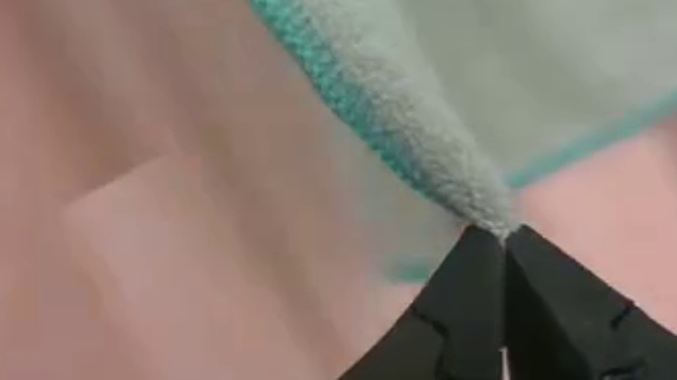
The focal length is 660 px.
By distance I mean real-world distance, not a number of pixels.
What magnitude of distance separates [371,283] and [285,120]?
0.058 meters

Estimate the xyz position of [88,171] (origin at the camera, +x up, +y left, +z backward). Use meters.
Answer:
(0.006, 0.074, -0.212)

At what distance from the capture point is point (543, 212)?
212 mm

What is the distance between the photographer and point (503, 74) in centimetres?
21.2

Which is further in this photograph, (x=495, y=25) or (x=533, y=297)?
(x=495, y=25)

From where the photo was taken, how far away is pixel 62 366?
0.212m

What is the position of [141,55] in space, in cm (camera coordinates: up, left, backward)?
(4.2, 6.0, -21.2)

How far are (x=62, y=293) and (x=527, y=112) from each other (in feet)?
0.505

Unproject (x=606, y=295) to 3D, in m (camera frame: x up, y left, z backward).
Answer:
(-0.013, -0.032, -0.076)

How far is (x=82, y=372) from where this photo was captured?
8.36 inches

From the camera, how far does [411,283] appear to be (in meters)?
0.212

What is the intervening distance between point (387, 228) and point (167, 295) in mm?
69

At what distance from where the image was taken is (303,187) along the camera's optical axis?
0.696ft

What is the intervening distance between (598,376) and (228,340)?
16.5cm

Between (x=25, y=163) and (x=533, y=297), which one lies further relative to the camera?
(x=25, y=163)

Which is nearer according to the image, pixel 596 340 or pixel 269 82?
pixel 596 340

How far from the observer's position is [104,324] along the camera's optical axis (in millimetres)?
212

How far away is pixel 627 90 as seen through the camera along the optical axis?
0.696ft

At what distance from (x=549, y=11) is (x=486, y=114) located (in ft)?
0.137

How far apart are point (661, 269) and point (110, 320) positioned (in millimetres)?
176

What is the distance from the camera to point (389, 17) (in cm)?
21.0
